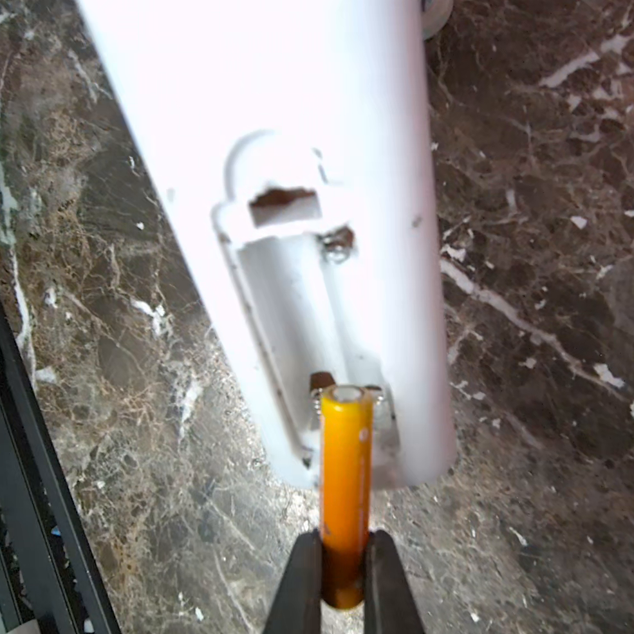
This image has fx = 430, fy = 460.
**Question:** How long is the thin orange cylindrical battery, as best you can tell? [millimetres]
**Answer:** Estimated 44 mm.

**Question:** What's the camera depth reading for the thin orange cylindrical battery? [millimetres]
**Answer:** 80 mm or so.

